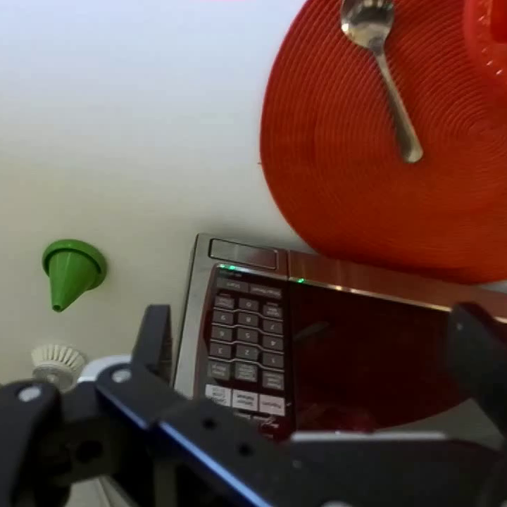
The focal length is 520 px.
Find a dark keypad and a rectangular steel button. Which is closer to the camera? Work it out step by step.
Dark keypad: at (247, 345), depth ≈ 40.3 cm
Rectangular steel button: at (243, 254), depth ≈ 47.9 cm
Depths: 40.3 < 47.9
Answer: dark keypad
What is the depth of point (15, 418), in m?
0.099
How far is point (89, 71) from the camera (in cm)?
42.6
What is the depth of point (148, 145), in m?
0.466
